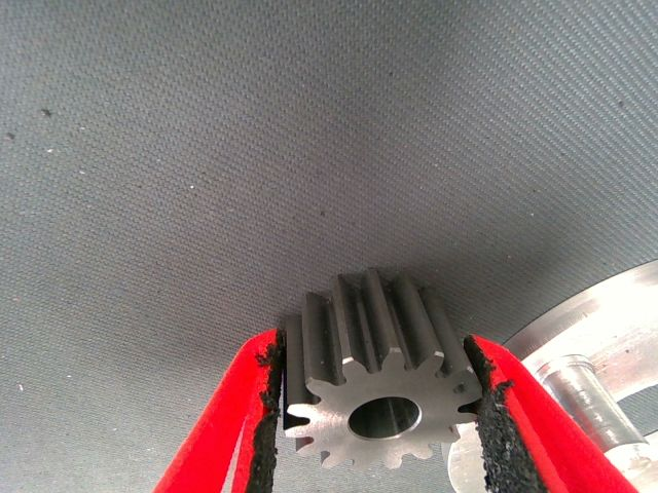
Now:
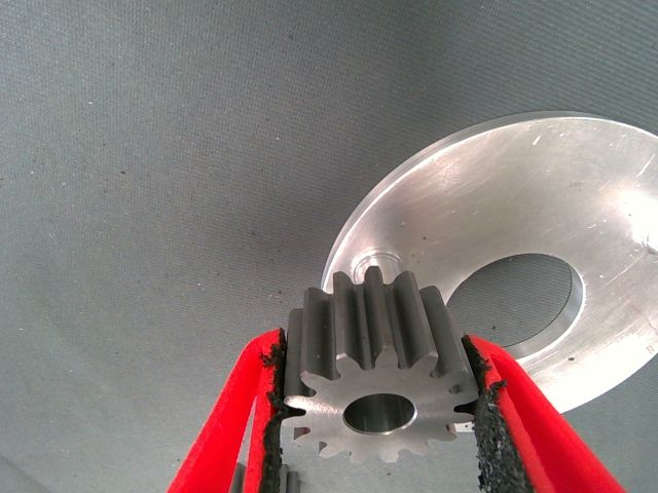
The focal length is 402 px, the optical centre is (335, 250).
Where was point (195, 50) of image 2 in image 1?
[503, 88]
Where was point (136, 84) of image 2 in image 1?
[404, 108]
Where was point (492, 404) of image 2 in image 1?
on the gripper
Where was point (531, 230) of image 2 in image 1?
out of view
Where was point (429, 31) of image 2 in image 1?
out of view
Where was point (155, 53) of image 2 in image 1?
[452, 77]
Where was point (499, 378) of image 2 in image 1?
on the gripper
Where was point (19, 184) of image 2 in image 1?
[162, 198]
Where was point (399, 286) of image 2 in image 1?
on the gripper
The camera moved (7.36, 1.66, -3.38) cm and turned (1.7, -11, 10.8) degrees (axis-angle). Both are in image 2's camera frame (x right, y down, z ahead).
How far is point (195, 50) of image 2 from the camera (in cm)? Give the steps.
Match in image 1: (503, 88)
Lens distortion: small
With the camera's turn undone = (503, 88) rotated by (-1.7, 11, -10.8) degrees = (562, 48)
Disparity in x = 562 - 195 = 367 px
Pixels from centre = 562 - 335 = 227 px
Depth = (focal length * move right - pixels from centre * move ahead) / disparity = (402 * 7.36 - 227 * (-3.38)) / 367 = (2958.72 - (-767.26)) / 367 = 3725.98 / 367 = 10.2 cm
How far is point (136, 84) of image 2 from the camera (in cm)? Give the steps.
Match in image 1: (404, 108)
Lens distortion: small
With the camera's turn undone = (404, 108) rotated by (-1.7, 11, -10.8) degrees = (457, 97)
Disparity in x = 457 - 136 = 321 px
Pixels from centre = 457 - 335 = 122 px
Depth = (focal length * move right - pixels from centre * move ahead) / disparity = (402 * 7.36 - 122 * (-3.38)) / 321 = (2958.72 - (-412.36)) / 321 = 3371.08 / 321 = 10.5 cm
